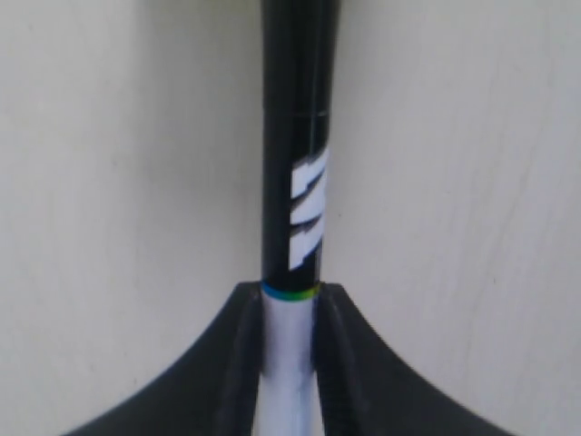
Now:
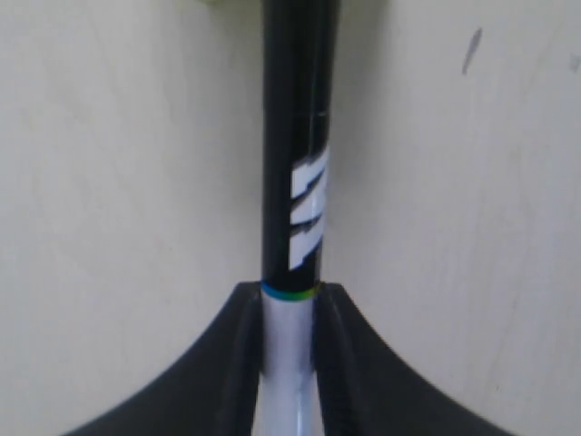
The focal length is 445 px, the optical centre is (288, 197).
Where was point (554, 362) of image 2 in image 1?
[555, 246]
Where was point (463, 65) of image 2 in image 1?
out of view
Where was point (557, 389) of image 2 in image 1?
[556, 278]
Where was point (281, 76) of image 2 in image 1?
moved
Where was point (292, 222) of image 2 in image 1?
moved
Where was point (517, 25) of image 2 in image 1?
out of view
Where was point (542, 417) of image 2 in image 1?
[536, 312]
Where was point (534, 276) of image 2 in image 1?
[545, 138]
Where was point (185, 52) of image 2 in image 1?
out of view
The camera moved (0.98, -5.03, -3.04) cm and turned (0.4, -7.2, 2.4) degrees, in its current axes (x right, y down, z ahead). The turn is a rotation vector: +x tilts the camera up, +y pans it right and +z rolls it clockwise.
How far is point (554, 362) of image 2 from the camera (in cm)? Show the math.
Same point in image 1: (555, 246)
Lens distortion: small
With the camera's turn undone = (555, 246) rotated by (-0.4, 7.2, -2.4) degrees = (640, 240)
Shift in y = 240 - 362 = -122 px
Pixels from centre = 240 - 197 = 43 px
Depth = (focal length * move down - pixels from centre * move ahead) / shift = (445 * (-5.03) - 43 * (-3.04)) / (-122) = (-2238.35 - (-130.72)) / (-122) = -2107.63 / (-122) = 17.3 cm
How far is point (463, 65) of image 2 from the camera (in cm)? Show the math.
Same point in image 1: out of view, so can't triangulate
Depth ≈ 14.3 cm
